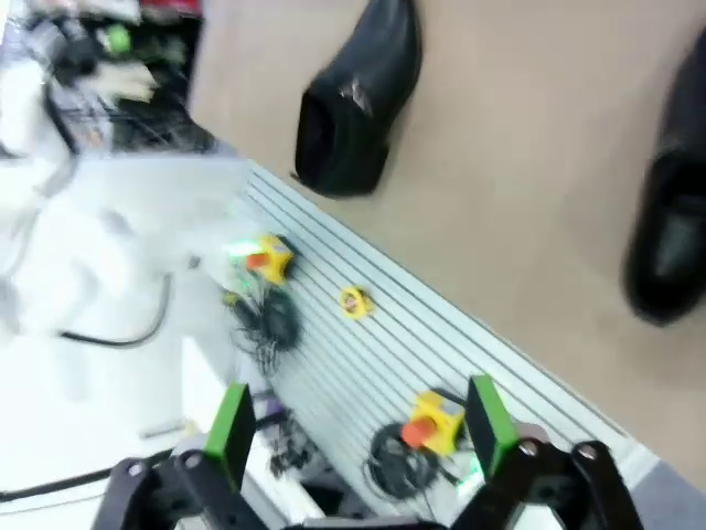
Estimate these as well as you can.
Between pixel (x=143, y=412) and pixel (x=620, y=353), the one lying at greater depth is pixel (x=143, y=412).
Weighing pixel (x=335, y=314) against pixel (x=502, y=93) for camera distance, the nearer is pixel (x=502, y=93).
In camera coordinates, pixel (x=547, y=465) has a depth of 9 centimetres.
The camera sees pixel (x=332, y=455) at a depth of 88 centimetres.
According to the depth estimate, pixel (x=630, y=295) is 22 centimetres from the camera.
